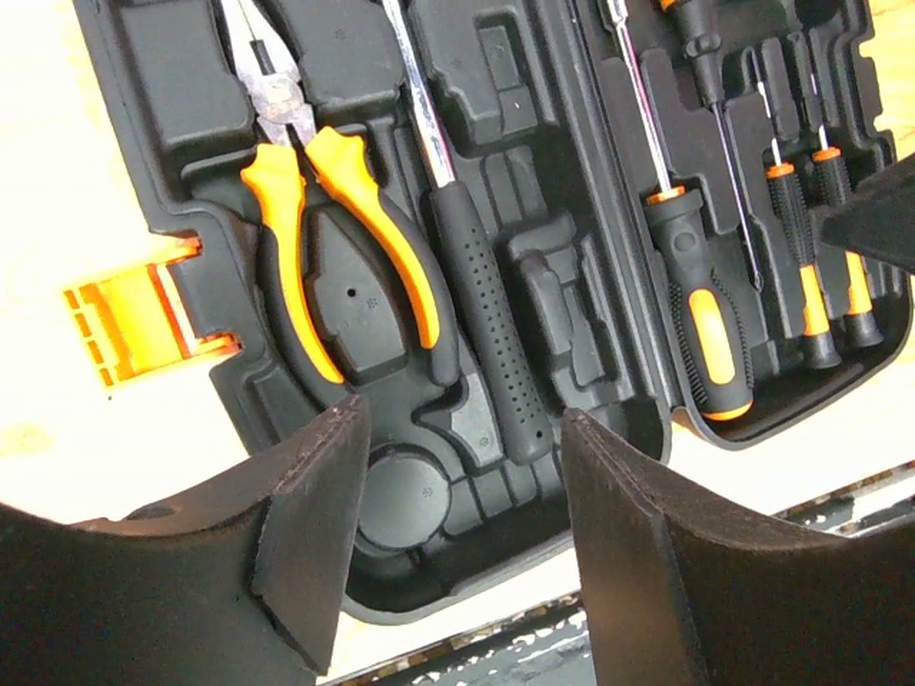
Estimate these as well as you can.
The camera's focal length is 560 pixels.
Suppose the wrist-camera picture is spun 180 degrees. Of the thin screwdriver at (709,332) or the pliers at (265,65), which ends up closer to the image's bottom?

the pliers

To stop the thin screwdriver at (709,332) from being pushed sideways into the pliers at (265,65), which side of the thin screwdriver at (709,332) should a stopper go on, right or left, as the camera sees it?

left

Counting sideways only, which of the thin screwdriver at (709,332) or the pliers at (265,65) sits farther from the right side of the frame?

the pliers

